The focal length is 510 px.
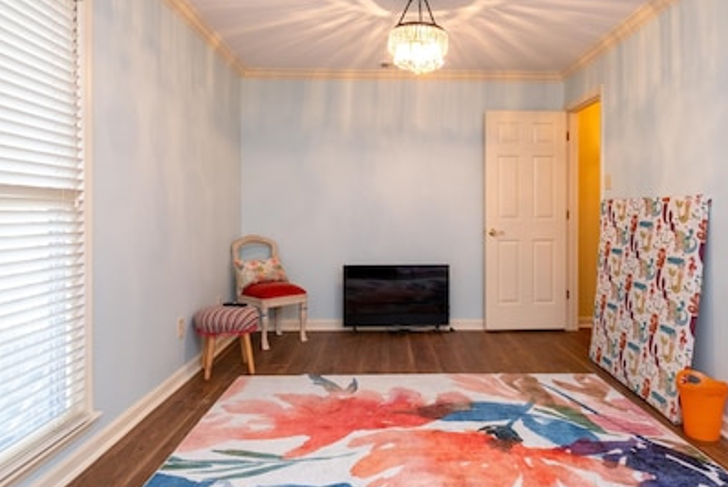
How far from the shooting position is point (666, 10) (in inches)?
120

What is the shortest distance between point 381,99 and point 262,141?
126 cm

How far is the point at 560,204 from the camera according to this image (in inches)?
191

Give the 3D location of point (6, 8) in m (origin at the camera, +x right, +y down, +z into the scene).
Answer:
(-1.32, -0.88, 1.97)

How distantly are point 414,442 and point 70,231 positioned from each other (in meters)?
1.89

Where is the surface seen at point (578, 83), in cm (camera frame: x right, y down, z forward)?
(201, -149, 452)

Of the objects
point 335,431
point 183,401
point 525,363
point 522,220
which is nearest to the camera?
point 335,431

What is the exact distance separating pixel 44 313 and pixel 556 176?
4.23 meters

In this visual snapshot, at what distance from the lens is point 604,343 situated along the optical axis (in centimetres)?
374

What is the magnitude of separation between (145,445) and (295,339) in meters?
2.16

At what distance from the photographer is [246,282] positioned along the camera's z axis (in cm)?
474

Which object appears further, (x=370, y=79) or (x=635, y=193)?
(x=370, y=79)

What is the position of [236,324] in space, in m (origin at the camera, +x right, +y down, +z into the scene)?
(-0.86, 0.55, 3.67)

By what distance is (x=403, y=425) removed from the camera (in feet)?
9.32

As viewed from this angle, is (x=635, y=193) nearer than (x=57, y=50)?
No

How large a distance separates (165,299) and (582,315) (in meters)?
3.95

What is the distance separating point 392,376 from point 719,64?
9.19 ft

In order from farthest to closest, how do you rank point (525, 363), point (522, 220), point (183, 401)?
1. point (522, 220)
2. point (525, 363)
3. point (183, 401)

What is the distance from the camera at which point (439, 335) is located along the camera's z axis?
191 inches

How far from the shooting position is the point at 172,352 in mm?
3502

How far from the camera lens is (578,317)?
5.08 meters

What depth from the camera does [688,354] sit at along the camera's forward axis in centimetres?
278

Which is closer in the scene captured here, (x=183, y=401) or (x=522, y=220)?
(x=183, y=401)
